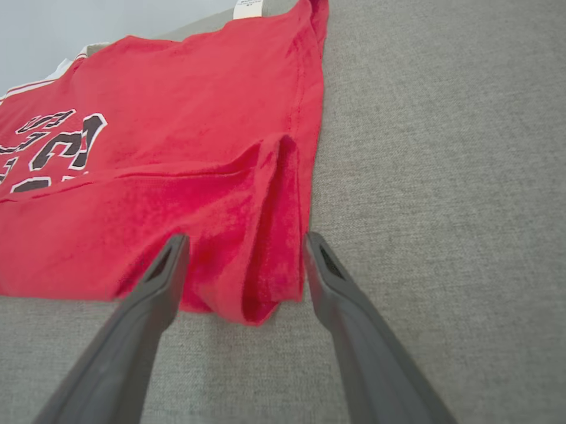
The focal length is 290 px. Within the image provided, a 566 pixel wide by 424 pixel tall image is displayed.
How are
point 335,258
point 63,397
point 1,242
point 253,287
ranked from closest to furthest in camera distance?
point 63,397 → point 335,258 → point 253,287 → point 1,242

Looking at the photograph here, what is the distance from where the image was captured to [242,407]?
0.101 m

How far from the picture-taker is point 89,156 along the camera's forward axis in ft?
0.605

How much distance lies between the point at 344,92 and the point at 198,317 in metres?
0.143

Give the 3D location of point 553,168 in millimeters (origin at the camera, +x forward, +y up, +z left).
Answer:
(121, 17, -106)

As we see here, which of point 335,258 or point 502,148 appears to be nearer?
point 335,258

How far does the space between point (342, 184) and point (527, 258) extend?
0.073 metres

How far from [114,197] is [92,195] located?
0.015 metres

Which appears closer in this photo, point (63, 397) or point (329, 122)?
point (63, 397)

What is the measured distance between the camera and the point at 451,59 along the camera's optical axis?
0.169m

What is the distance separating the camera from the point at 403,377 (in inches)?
2.36

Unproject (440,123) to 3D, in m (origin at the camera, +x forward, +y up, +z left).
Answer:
(0.145, 0.041, -0.073)

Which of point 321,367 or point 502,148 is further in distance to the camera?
point 502,148

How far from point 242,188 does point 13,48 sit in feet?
2.204

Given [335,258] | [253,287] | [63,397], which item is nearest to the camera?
[63,397]

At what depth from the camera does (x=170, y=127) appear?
186 millimetres

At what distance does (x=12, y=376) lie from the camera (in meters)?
0.124

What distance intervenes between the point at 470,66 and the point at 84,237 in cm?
22.0

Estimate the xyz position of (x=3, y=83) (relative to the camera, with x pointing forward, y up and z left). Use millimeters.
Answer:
(546, 270, 578)

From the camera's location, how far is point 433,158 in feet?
0.444

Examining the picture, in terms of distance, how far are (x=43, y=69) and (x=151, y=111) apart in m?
0.539

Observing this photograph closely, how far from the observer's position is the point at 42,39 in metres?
0.493

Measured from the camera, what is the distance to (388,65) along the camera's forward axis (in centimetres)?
17.7
